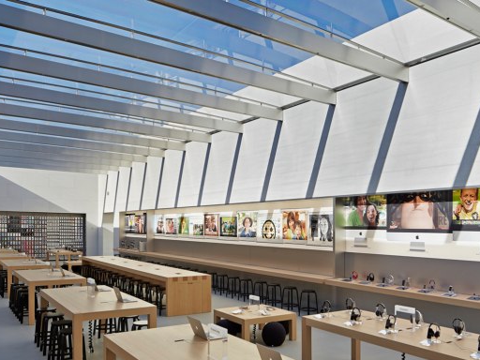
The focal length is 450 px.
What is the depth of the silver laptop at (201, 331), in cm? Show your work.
Edge pixels: (188, 321), (228, 334)
Actual size: about 35.0 cm
Size in the image = sqrt((228 - 188)^2 + (334 - 321)^2) = 42 px
Depth = focal length * actual size / size in the image = 450 * 35.0 / 42 = 375.0 cm
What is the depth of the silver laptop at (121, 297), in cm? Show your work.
Edge pixels: (112, 287), (136, 301)
Actual size: about 37.1 cm
Size in the image = sqrt((136 - 112)^2 + (301 - 287)^2) = 28 px
Depth = focal length * actual size / size in the image = 450 * 37.1 / 28 = 596.2 cm
